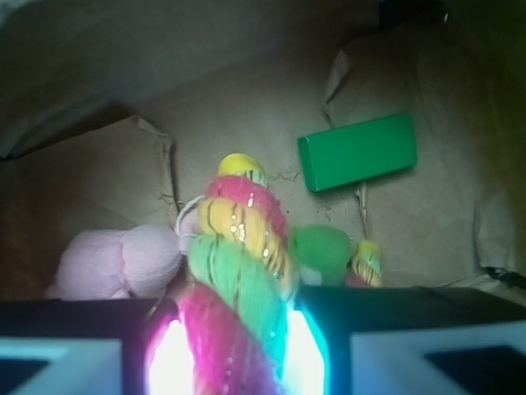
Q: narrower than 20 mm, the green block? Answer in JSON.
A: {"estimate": false}
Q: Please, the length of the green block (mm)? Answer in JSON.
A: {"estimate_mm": 63}
